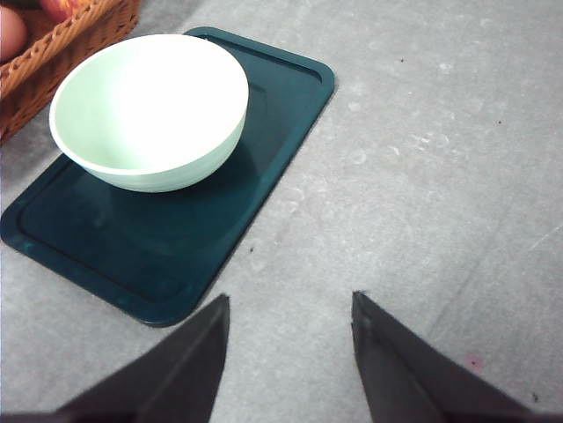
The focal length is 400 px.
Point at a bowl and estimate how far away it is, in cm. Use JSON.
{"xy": [149, 114], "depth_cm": 31.8}
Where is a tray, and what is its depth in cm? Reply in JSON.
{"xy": [149, 253], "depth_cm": 27.7}
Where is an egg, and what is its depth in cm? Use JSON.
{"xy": [12, 26], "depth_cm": 36.1}
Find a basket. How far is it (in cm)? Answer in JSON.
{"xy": [30, 78], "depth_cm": 32.2}
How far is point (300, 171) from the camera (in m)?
0.317
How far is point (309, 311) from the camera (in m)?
0.259
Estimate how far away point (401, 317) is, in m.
0.257
